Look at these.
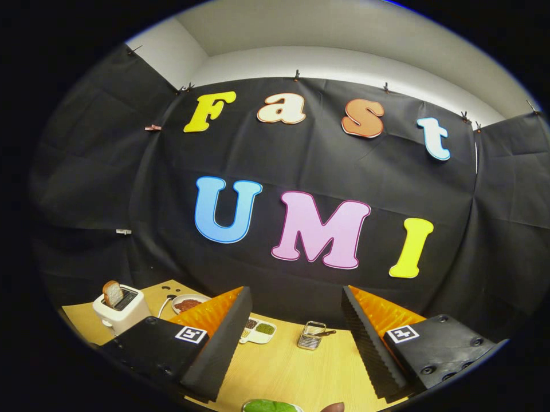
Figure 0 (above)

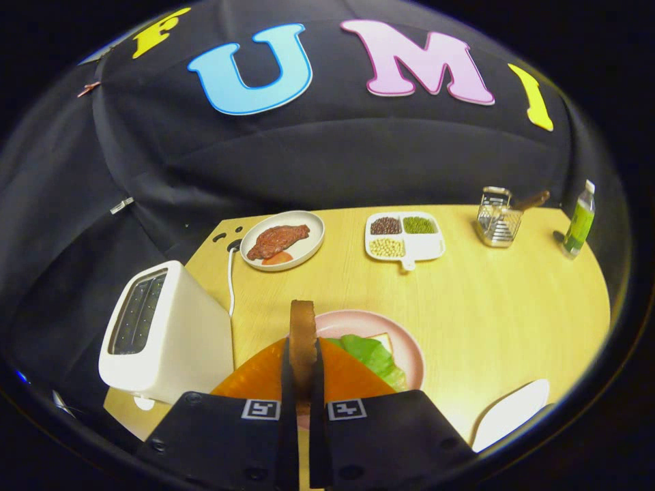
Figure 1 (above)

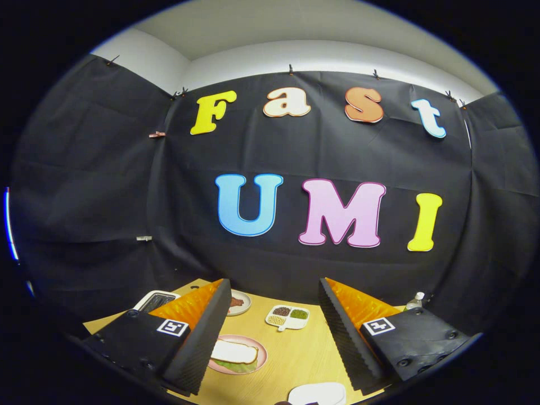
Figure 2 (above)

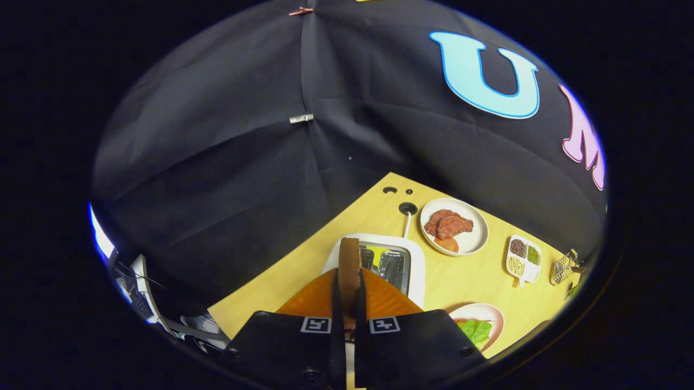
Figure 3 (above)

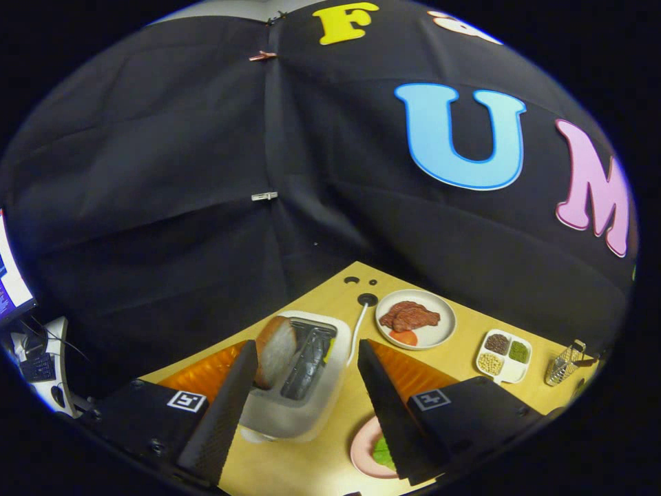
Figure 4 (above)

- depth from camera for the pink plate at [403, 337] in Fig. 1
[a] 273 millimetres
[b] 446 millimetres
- [a]
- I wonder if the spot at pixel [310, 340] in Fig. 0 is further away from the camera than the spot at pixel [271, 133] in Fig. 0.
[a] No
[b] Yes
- [a]
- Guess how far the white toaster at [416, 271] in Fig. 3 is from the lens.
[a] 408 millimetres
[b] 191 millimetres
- [b]
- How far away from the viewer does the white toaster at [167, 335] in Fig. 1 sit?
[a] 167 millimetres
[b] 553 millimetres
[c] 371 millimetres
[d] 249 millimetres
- [a]
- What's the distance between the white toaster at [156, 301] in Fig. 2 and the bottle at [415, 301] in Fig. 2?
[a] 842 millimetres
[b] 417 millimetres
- [a]
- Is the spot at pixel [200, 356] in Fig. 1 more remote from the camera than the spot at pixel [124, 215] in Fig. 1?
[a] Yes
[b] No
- [b]
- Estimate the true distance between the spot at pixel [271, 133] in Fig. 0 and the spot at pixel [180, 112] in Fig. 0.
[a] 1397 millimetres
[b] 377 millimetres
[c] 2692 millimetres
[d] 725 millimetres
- [d]
